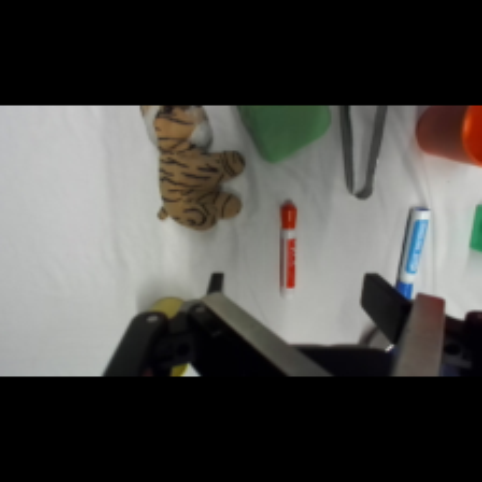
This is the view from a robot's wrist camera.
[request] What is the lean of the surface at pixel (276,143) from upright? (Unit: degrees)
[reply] 67 degrees
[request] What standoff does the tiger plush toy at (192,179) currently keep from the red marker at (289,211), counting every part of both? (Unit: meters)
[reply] 0.050m
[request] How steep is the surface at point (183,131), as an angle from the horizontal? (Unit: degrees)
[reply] 18 degrees
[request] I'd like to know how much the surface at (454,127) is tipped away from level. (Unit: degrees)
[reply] 82 degrees
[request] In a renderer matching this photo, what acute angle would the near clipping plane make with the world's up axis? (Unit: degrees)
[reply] 72 degrees
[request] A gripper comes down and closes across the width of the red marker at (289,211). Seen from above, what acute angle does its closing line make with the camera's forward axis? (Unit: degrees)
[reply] 87 degrees
